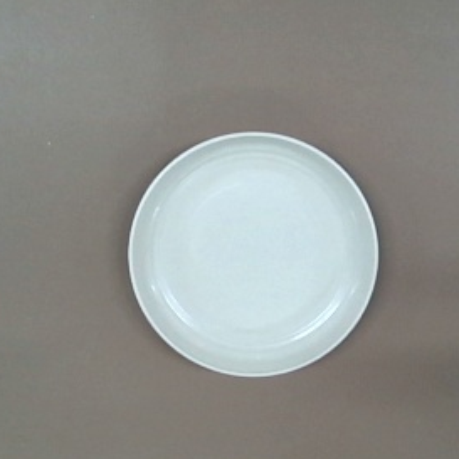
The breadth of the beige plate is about 199 mm.
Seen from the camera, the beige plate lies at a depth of 538 mm.
